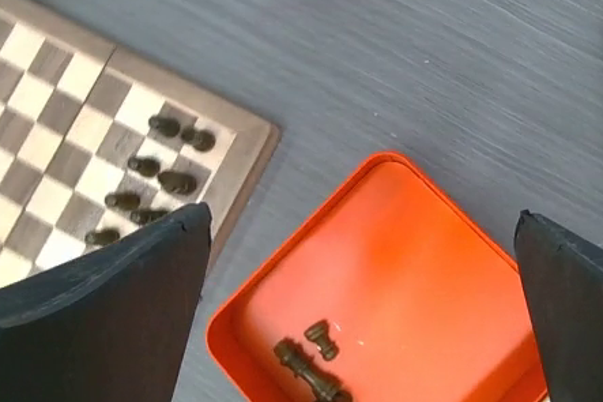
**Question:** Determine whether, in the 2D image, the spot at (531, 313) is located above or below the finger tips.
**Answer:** Below

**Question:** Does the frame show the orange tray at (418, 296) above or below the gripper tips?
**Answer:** Below

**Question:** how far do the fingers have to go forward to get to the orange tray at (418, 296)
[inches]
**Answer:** ~3.6in

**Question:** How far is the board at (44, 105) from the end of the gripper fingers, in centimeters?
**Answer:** ~36.8cm

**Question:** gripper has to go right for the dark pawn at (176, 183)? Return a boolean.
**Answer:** False

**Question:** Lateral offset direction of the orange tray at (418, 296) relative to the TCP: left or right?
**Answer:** Right

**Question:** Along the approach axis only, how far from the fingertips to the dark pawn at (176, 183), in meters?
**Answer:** ~0.151m

